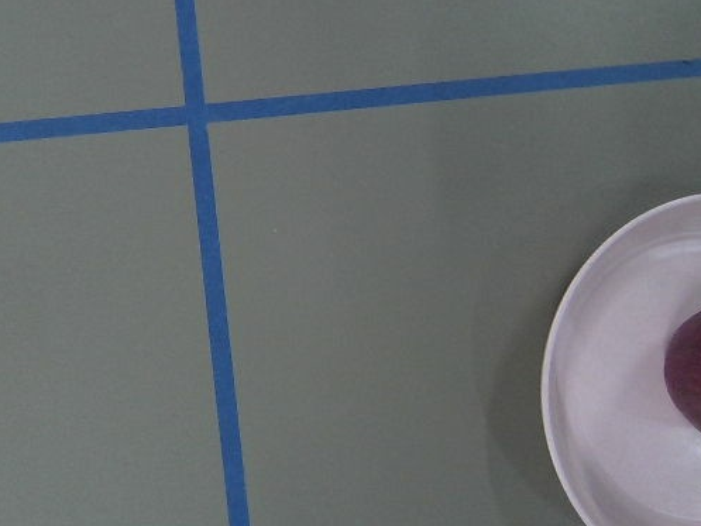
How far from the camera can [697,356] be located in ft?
1.033

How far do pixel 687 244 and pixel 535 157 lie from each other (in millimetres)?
91

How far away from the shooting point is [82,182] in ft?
1.048

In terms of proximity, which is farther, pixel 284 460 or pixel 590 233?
pixel 590 233

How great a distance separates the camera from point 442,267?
343 millimetres

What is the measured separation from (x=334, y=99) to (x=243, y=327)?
0.127m

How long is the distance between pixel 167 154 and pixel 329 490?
0.188 metres

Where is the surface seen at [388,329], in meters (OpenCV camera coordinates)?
(0.019, 0.034, 0.338)

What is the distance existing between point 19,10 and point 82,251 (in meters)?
0.126

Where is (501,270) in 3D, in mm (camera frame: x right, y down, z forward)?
(78, 4, 347)

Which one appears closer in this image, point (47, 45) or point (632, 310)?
point (47, 45)

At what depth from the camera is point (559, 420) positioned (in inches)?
13.28

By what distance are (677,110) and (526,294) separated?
0.430 ft

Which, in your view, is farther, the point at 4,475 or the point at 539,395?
the point at 539,395

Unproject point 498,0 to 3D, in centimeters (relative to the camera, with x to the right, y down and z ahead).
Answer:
(7.9, -14.0, 35.3)

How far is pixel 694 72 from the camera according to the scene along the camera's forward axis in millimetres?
367

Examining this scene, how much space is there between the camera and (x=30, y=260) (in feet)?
1.031

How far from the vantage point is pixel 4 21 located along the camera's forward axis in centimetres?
31.7

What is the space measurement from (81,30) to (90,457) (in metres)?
0.214

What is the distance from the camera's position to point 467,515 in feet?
1.114

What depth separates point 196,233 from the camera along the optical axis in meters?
0.326
